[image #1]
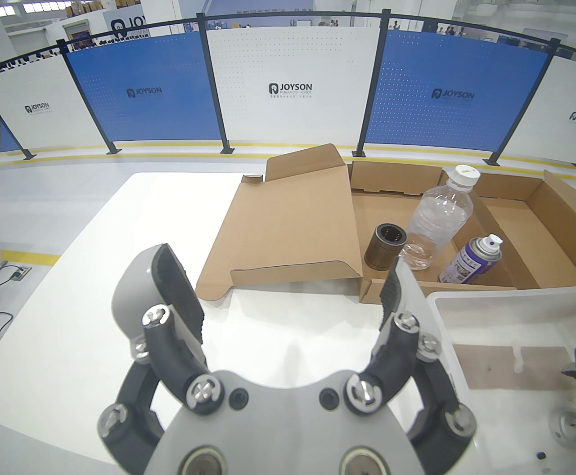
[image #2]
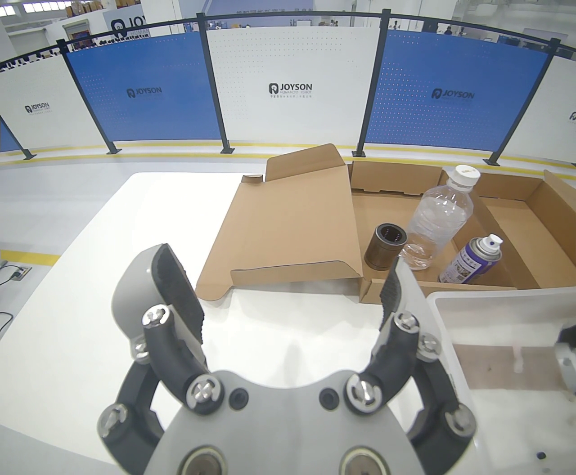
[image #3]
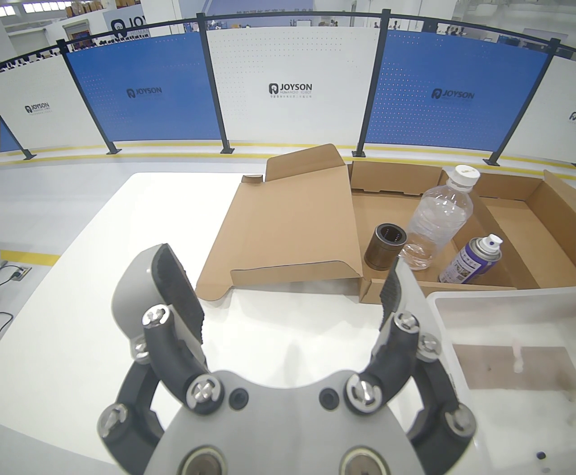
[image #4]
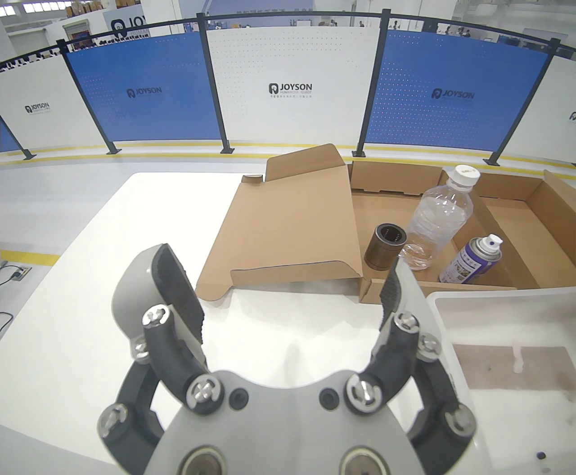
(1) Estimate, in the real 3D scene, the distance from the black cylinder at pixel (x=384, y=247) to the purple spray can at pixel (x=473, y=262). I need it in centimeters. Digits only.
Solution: 11.9
